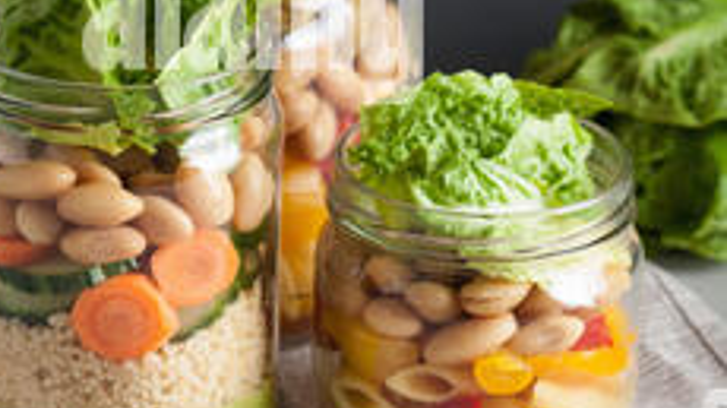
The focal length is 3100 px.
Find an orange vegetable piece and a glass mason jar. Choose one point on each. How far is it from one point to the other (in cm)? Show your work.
Orange vegetable piece: pixel (598, 355), depth ≈ 83.1 cm
Glass mason jar: pixel (115, 289), depth ≈ 80.1 cm
Offset across the image ≈ 13.0 cm
Depth offset = 83.1 − 80.1 = 3.0 cm
Distance = √(offset across the image² + depth offset²) = √(13.0² + 3.0²) = 13.3 cm
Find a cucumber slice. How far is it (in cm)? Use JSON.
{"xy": [36, 286], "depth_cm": 81.0}
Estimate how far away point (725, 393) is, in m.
0.90
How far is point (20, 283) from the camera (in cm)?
81.3
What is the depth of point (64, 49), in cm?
80.6
